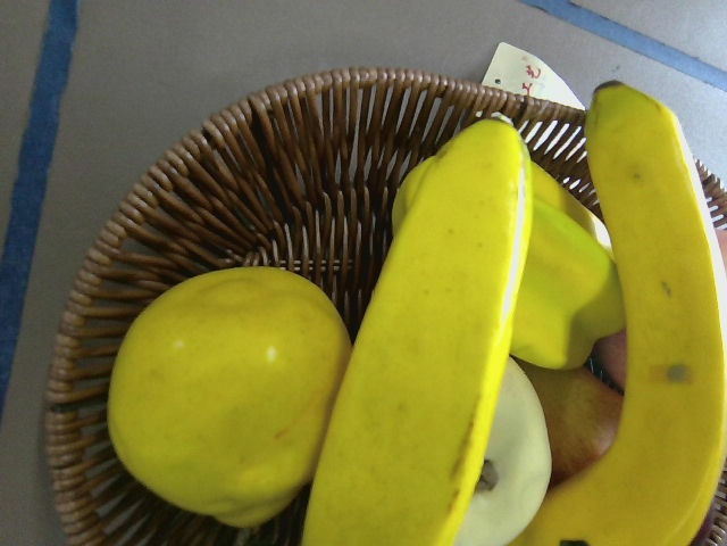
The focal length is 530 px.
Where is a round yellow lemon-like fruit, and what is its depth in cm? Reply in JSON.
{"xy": [231, 364], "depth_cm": 13.1}
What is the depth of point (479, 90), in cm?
18.9
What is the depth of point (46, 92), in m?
0.180
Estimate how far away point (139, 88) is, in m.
0.190
